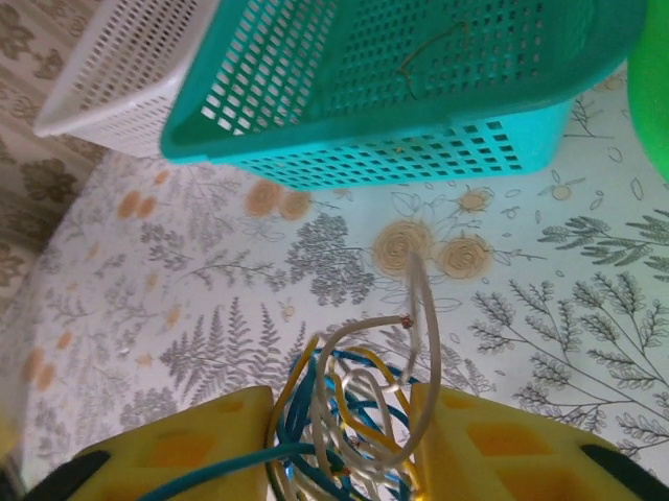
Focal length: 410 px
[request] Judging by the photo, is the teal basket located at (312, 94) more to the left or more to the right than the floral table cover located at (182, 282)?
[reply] Right
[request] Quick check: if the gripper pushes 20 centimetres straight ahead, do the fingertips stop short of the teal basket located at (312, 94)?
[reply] Yes
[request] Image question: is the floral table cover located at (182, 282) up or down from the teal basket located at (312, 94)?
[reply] Down
